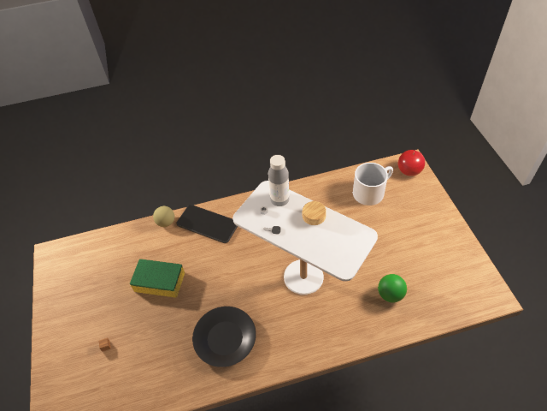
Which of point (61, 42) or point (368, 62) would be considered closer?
point (61, 42)

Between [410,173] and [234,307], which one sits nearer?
[234,307]

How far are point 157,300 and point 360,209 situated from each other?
0.584 m

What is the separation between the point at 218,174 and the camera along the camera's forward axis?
2.271 meters

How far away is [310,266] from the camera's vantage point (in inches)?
48.48

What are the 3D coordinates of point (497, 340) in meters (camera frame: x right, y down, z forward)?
(0.786, 0.473, 1.727)

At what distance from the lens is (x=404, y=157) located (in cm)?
136.9

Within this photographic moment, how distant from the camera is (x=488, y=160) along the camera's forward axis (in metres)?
2.242

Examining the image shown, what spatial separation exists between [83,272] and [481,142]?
186.5 cm

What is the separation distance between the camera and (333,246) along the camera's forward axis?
1013 millimetres

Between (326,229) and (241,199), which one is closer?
(326,229)

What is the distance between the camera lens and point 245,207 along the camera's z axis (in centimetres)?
108.6

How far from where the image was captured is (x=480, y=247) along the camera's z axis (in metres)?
1.252

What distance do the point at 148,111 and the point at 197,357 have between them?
1.742m

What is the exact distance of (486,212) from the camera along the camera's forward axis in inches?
81.26

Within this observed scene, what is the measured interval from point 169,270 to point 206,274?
0.307 feet

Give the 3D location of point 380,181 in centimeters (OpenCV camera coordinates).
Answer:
(29.9, -6.6, 136.9)
